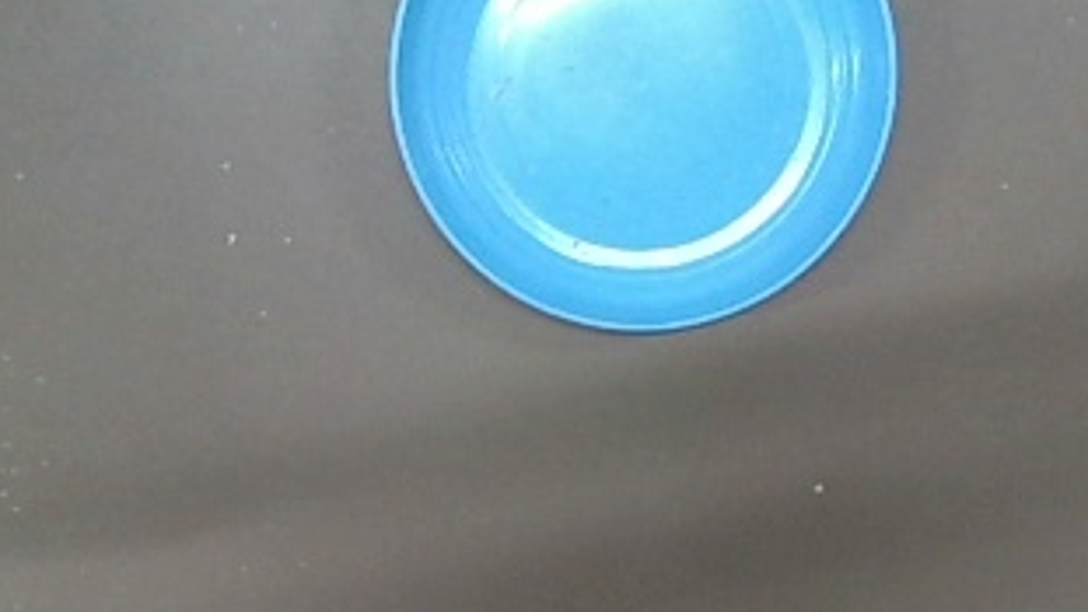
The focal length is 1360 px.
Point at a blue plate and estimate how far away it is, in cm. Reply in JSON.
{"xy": [641, 50], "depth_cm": 54.5}
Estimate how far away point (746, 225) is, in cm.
55.8
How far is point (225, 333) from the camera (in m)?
0.573
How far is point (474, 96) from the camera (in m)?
0.546
